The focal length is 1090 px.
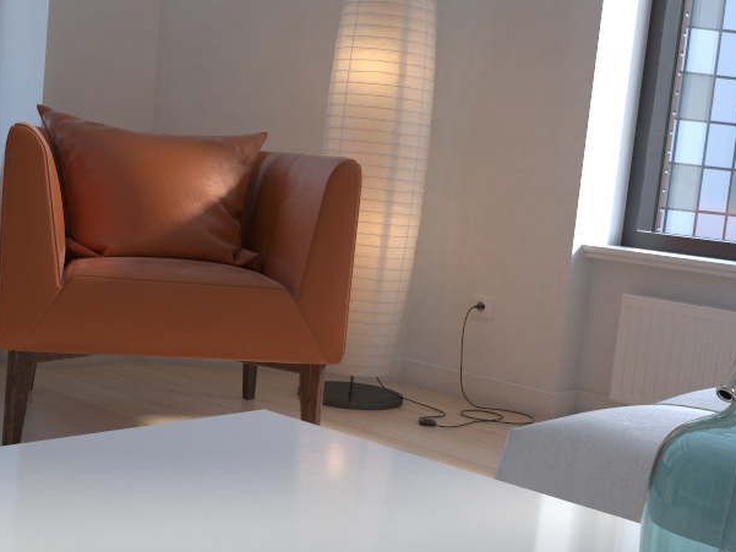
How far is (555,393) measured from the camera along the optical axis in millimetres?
3630

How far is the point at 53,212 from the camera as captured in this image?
2.58m

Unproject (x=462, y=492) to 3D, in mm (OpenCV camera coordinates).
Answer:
(97, 223, 1109)

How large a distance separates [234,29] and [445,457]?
177 centimetres

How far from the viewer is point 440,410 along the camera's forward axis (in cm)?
361

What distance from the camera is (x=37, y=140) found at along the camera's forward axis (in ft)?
8.34

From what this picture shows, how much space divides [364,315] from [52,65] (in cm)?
130

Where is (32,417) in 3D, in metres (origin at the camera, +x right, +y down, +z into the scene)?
(-0.92, 0.39, 2.99)

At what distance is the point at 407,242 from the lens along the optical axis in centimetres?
354

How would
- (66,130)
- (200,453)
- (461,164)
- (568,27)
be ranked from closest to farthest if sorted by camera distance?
(200,453) < (66,130) < (568,27) < (461,164)

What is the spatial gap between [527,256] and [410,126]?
627 millimetres

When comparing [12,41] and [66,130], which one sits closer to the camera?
[66,130]

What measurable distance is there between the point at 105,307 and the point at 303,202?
588mm

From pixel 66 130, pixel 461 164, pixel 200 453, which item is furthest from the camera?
pixel 461 164

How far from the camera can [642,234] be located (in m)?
3.81

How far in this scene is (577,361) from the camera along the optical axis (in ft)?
12.3

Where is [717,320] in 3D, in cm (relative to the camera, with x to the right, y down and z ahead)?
(107, 14, 333)

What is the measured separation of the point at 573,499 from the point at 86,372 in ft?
8.11

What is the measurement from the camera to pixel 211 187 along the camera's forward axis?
9.98 ft

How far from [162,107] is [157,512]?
3.10m

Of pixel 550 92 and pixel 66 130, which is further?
pixel 550 92

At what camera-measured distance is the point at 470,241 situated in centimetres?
386

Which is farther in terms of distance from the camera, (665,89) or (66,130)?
(665,89)
